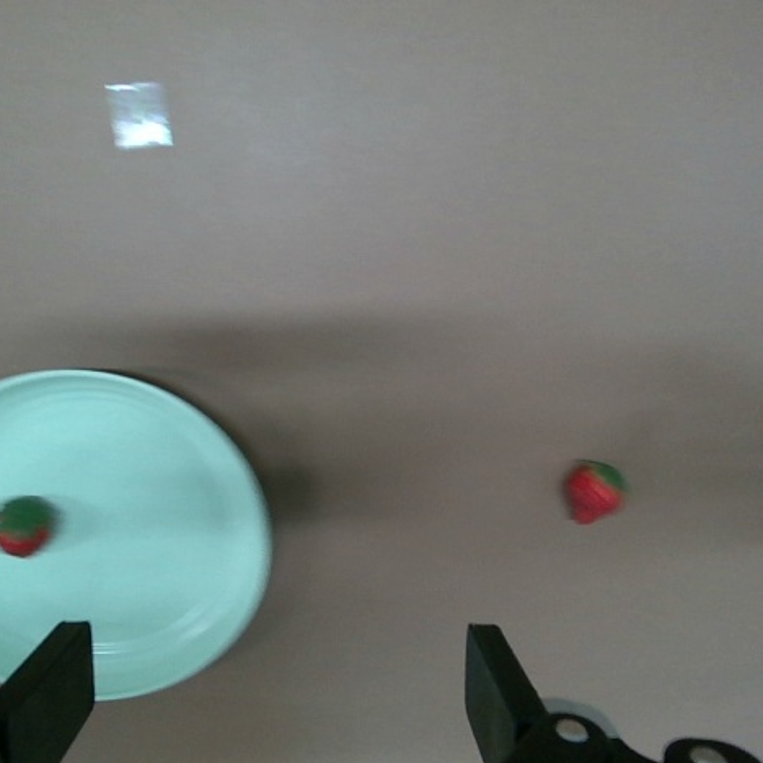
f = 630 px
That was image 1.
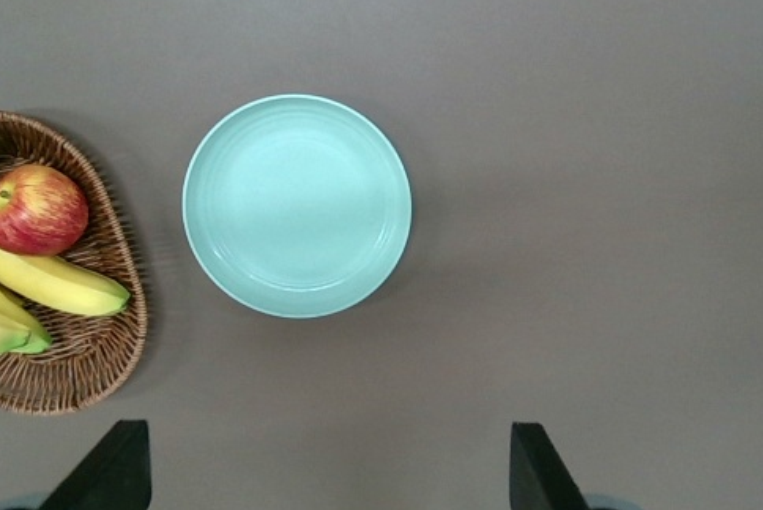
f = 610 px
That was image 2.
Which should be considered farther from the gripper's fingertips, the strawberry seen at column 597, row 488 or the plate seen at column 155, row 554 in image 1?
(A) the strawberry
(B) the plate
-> (A)
